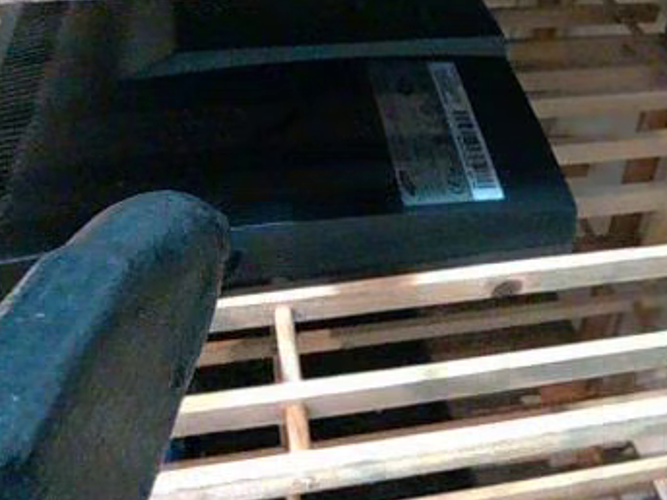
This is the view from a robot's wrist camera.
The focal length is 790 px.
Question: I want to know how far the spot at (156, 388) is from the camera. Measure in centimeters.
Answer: 8.5

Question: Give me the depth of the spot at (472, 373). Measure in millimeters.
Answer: 297

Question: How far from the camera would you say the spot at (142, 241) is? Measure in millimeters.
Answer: 83

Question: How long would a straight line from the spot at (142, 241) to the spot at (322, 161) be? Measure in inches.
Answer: 9.6

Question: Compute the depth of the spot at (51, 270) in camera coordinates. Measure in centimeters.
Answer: 7.6

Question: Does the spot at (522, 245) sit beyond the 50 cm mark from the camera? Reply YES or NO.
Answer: NO

